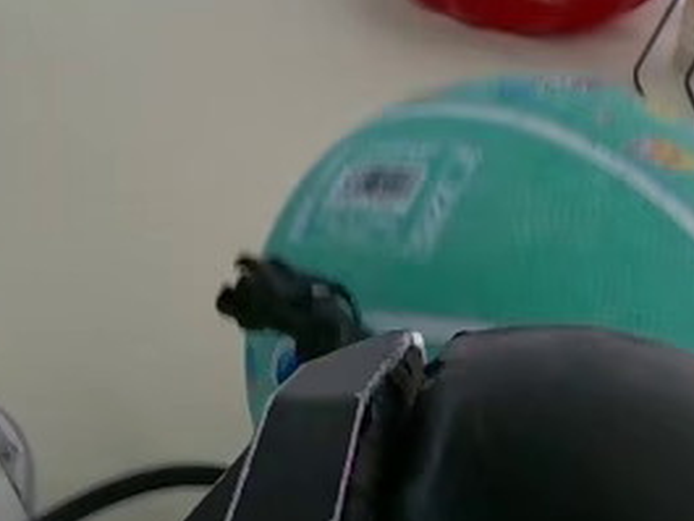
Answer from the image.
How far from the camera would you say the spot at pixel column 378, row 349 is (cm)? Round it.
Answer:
9
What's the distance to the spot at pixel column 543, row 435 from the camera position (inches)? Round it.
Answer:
3
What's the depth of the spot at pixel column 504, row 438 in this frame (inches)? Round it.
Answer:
3
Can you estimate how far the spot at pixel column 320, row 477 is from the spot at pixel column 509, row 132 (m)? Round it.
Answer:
0.21
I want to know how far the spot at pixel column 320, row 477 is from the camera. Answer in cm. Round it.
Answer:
7
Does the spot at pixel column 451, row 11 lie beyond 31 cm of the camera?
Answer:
yes
